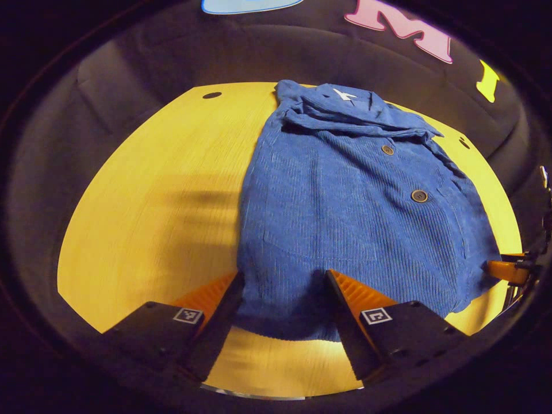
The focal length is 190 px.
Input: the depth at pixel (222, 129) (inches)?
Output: It's roughly 10.2 in from the lens.
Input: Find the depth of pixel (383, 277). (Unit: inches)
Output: That's 5.0 in.
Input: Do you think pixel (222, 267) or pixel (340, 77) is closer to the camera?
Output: Pixel (222, 267), it seems.
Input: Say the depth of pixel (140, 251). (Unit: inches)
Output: Pixel (140, 251) sits about 5.9 in away.
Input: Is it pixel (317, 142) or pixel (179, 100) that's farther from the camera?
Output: Pixel (179, 100).
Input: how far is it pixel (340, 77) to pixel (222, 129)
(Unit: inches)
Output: Approximately 14.9 in.
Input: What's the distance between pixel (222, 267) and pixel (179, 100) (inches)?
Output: I'd say 19.2 in.
